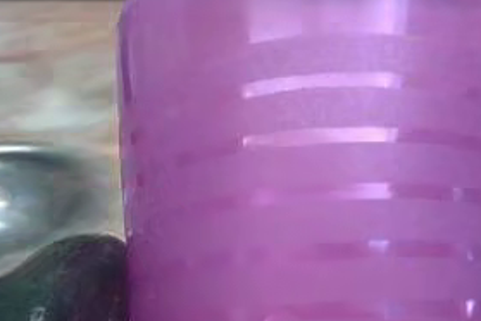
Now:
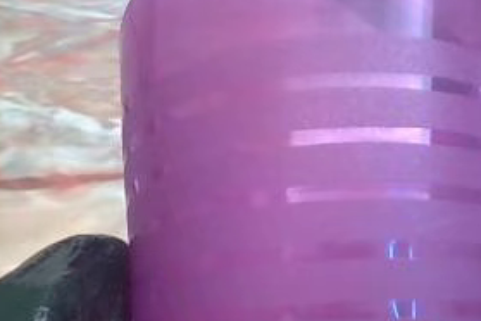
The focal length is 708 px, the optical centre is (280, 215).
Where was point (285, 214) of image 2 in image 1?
moved
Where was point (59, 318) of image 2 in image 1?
on the gripper
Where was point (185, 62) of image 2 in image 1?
moved
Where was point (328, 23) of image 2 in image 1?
moved
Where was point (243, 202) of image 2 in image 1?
moved
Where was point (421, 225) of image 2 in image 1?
moved
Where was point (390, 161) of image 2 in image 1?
moved
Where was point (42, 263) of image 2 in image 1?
on the gripper
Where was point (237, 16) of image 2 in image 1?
moved
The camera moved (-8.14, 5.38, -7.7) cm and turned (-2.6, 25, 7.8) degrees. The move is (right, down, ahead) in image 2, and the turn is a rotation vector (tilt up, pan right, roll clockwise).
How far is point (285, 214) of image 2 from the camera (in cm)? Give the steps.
Match in image 1: it moved, so can't triangulate
Depth ~ 8.2 cm
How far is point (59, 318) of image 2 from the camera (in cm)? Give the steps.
Match in image 1: it moves with the camera, so can't triangulate
Depth ~ 7.3 cm
